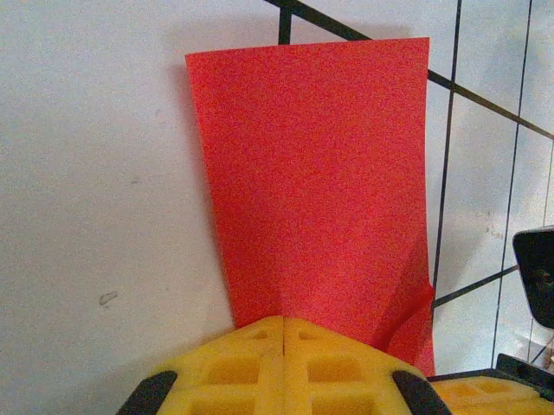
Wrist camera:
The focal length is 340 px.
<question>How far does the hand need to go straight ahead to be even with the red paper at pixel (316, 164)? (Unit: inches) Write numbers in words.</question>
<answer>One inch</answer>
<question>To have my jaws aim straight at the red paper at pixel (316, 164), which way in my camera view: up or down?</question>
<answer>Up</answer>
